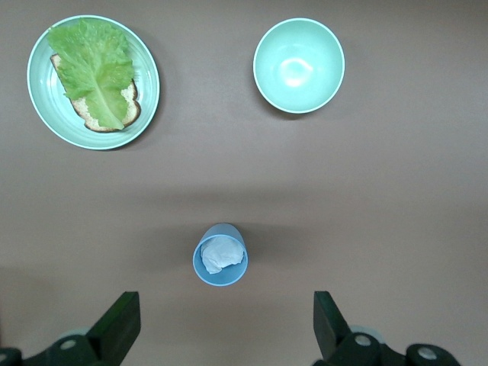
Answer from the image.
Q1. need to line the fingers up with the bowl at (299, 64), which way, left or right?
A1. right

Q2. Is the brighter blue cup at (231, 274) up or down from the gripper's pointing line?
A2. down

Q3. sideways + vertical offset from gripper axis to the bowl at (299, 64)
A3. 9.4 centimeters right, 23.0 centimeters up

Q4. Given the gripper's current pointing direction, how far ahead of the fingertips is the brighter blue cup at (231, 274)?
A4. 28.2 centimeters

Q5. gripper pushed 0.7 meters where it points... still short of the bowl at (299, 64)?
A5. no

